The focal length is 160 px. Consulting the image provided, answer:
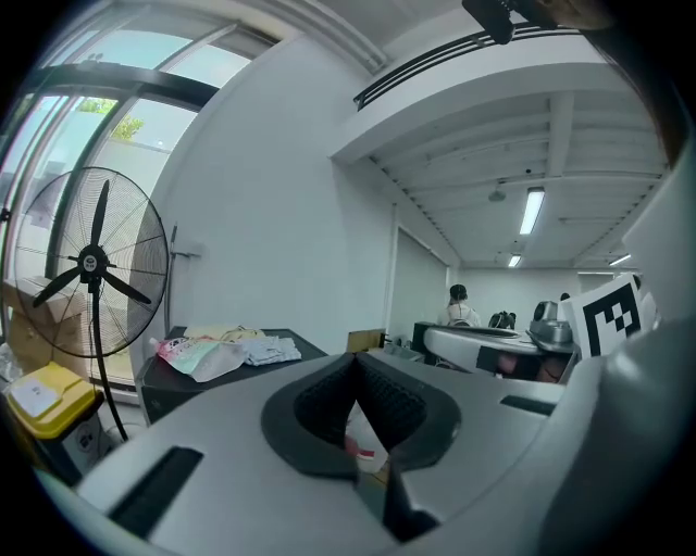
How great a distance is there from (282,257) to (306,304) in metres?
0.413

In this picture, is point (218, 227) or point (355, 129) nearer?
point (218, 227)

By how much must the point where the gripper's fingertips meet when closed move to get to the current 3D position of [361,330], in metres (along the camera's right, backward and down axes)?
(0.111, -1.649, 0.567)

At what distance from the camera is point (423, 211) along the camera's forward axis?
2614 millimetres

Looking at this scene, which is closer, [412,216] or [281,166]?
[281,166]

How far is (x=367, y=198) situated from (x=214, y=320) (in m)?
1.805

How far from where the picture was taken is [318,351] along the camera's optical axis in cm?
63.6

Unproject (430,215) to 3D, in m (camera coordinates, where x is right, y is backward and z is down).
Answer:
(1.428, -2.705, -1.071)

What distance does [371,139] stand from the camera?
1.132 m

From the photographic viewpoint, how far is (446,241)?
12.144 ft

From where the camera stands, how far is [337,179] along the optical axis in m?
1.451

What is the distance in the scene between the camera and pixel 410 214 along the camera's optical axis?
244.3 cm

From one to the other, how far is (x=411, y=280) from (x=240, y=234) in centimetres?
276.9

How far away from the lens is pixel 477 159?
1.278 m

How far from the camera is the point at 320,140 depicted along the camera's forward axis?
127.5 centimetres

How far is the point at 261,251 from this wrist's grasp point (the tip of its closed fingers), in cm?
110.7

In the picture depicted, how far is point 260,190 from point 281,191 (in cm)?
15.5

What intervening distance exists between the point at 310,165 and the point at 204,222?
0.939 meters

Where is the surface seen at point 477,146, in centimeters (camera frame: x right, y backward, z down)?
(125.3, -112.3, -127.5)

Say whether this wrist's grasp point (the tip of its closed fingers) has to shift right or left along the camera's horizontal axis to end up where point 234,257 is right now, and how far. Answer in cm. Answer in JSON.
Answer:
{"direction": "left", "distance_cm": 73.0}

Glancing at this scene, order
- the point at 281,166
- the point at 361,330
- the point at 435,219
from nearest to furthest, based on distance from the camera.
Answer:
the point at 281,166 < the point at 361,330 < the point at 435,219

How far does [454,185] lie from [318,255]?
1975 mm

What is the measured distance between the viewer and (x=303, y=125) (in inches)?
44.79

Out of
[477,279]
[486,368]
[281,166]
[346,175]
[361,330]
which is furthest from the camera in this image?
[477,279]

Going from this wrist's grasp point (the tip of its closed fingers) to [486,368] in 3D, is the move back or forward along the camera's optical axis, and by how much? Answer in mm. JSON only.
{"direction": "back", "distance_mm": 22}

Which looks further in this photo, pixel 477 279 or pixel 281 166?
pixel 477 279

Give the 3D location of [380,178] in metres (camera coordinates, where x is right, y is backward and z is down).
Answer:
(0.348, -1.782, -1.150)
